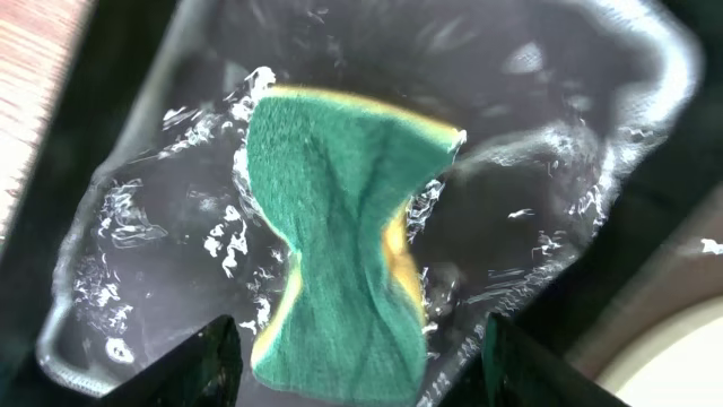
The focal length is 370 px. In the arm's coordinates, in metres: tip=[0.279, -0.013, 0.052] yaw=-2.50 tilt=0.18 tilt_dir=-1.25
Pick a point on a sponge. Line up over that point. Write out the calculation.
Sponge: at (339, 226)
Spot straight below the gripper: (354, 276)
Error right in the image: about -0.005 m
Error up in the image: about 0.019 m
Image right, in the arm's axes = (cos(yaw), sin(yaw)) = (cos(-2.50), sin(-2.50)) = (-0.801, -0.598)
Image up, in the arm's axes = (-sin(yaw), cos(yaw)) = (0.598, -0.801)
Move = error right * image right + error up * image up = -0.005 * (-0.801, -0.598) + 0.019 * (0.598, -0.801) = (0.015, -0.012) m
New position = tip + move = (0.279, -0.013) + (0.015, -0.012) = (0.294, -0.025) m
Distance to move = sqrt(0.015^2 + (-0.012)^2) = 0.019 m
Already lined up (within 0.02 m)? 0.019 < 0.02, so yes
